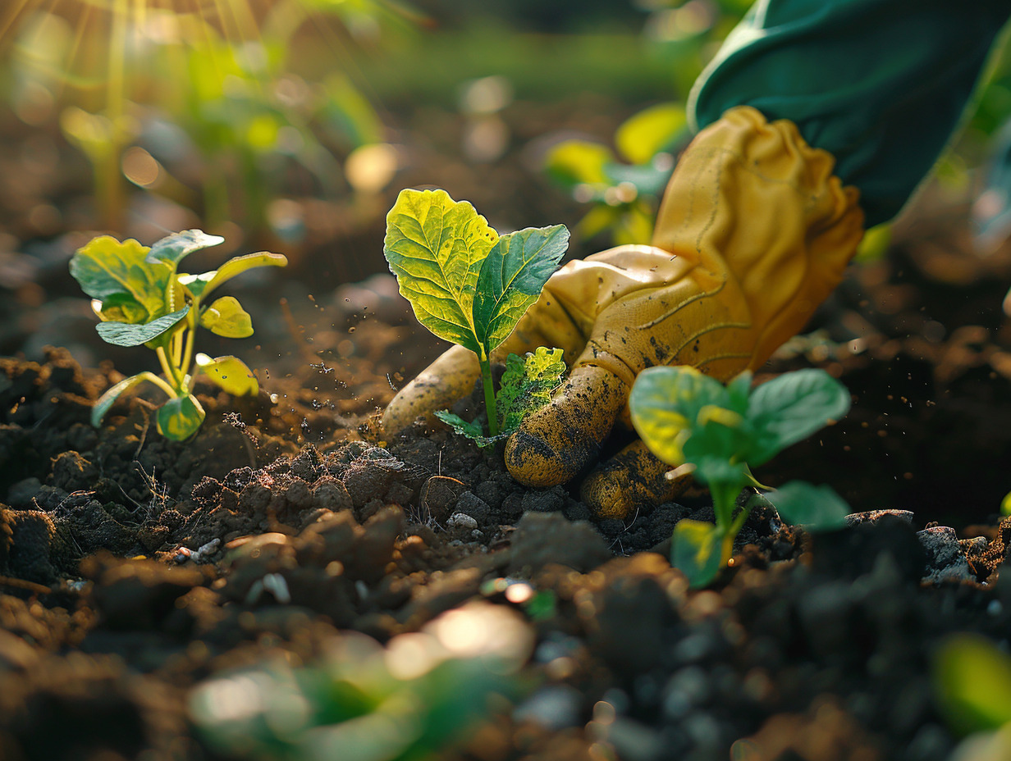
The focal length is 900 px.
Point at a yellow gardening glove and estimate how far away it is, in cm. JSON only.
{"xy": [670, 304], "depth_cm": 39.4}
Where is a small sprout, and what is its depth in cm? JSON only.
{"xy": [468, 277], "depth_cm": 35.7}
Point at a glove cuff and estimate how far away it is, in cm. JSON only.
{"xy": [761, 225], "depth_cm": 42.4}
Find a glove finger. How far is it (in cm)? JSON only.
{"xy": [567, 429], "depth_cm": 35.4}
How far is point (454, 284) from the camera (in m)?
0.358
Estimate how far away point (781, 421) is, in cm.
27.5
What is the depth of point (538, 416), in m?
0.355
